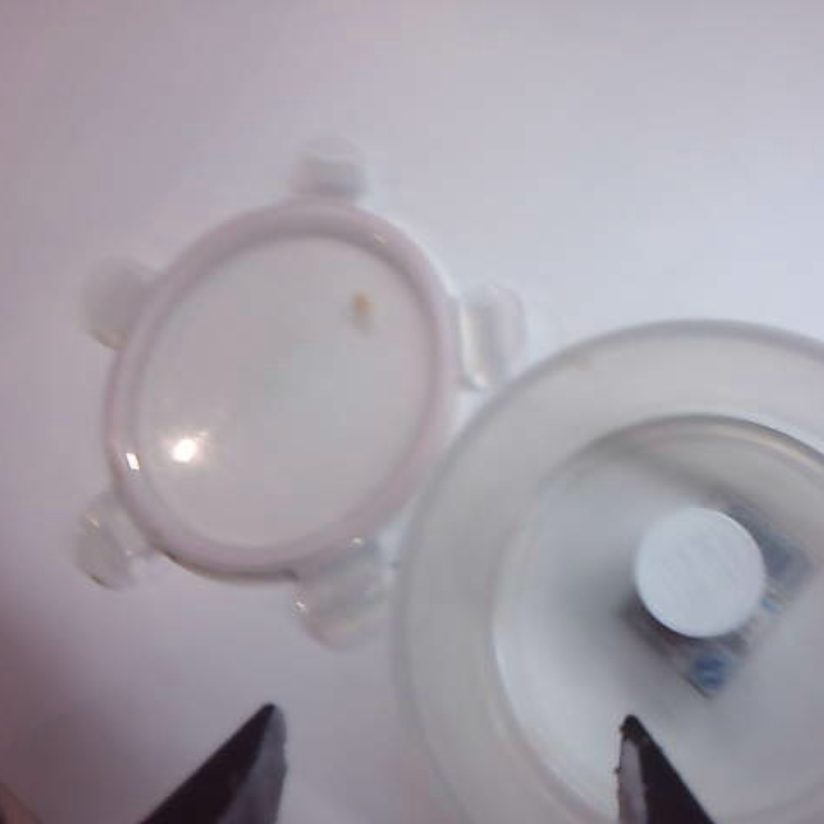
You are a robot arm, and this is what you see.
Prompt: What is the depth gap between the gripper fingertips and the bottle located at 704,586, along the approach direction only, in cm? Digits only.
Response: 8.5

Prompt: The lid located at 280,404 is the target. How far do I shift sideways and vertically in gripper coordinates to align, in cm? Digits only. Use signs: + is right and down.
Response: -9.5, 8.5

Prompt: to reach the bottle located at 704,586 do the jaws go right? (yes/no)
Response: Yes.

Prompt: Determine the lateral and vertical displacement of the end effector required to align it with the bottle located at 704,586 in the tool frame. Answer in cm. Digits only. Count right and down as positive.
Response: 5.4, 6.1

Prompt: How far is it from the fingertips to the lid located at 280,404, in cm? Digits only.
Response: 24.8

